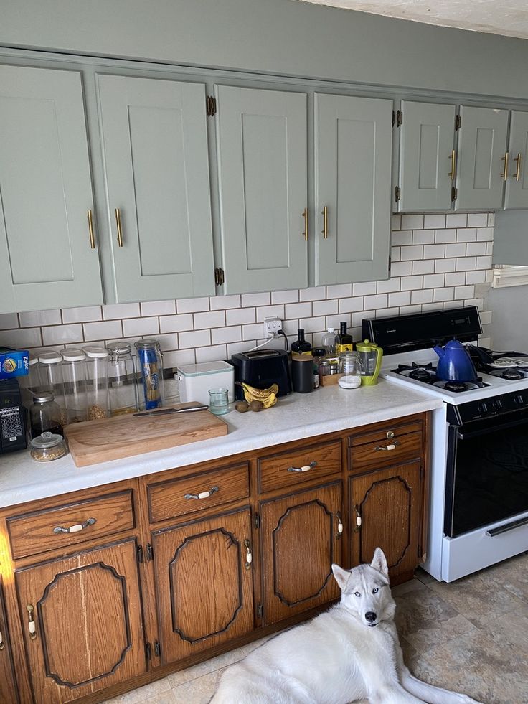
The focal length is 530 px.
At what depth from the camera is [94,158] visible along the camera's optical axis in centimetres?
187

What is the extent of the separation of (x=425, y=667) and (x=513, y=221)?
2407 mm

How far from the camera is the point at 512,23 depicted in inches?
93.2

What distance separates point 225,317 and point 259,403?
0.51m

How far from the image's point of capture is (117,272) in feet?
6.45

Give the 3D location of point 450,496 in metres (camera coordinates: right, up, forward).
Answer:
(0.85, -0.66, 2.43)

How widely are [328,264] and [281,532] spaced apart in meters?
1.16

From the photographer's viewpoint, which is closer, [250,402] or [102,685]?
[102,685]

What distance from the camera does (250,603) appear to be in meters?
2.12

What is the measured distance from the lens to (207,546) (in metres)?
2.00

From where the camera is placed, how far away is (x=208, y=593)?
203 centimetres

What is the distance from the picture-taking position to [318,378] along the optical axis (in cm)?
264

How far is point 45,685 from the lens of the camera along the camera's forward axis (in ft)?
5.93

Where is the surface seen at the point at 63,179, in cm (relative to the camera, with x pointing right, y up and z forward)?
(-69, 59, 183)

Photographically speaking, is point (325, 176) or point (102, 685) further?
point (325, 176)

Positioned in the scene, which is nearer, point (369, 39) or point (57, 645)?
point (57, 645)

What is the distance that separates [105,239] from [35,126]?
42cm

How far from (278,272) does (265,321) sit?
443 mm

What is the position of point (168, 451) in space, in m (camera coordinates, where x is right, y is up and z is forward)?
(-0.34, -0.35, 1.90)

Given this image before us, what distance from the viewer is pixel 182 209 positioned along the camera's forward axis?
2037 mm

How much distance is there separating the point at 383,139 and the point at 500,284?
1.42m
